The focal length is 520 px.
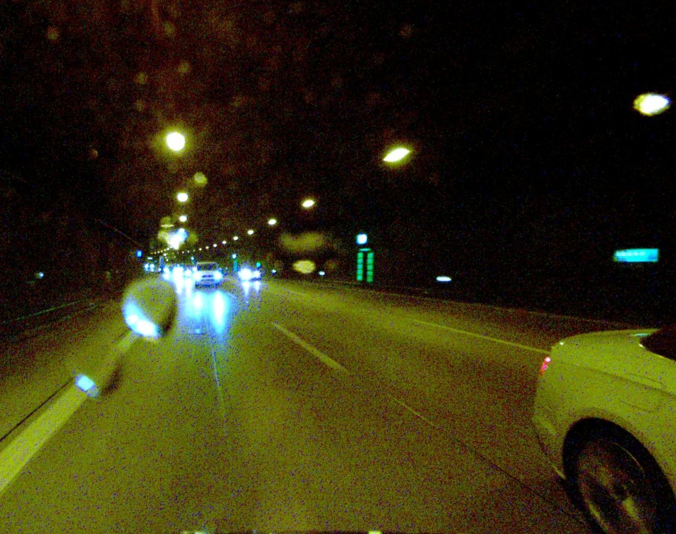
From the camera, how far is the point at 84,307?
19273mm

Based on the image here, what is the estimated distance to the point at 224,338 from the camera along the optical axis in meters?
11.7

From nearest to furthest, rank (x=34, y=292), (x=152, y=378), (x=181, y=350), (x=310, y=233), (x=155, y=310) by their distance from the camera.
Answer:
(x=152, y=378)
(x=181, y=350)
(x=34, y=292)
(x=155, y=310)
(x=310, y=233)

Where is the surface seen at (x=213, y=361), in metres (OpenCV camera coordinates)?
(-2.15, 1.65, 8.77)

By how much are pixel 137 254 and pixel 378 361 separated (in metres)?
46.8

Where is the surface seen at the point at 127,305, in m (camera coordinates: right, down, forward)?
(-9.48, 1.74, 22.06)

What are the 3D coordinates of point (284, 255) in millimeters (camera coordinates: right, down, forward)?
(-6076, -1314, 58006)

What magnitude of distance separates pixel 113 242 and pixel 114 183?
11393 millimetres

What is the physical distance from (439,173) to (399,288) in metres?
8.77

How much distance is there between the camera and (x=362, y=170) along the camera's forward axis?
63.6 feet

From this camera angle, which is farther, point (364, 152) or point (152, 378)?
point (364, 152)

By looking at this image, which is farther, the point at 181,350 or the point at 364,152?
the point at 364,152

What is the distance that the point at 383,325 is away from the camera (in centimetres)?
1376

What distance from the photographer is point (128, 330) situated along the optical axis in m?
13.0

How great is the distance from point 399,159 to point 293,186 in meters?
7.04

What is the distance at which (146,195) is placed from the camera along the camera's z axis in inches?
926

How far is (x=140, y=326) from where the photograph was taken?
13964 millimetres

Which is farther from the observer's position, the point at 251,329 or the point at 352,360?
the point at 251,329

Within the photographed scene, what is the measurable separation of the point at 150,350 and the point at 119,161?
8.29 metres

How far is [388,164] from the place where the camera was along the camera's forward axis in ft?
59.9

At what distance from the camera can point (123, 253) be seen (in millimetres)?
36375

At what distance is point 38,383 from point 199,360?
9.29 feet

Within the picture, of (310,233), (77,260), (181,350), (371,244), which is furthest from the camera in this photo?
(310,233)
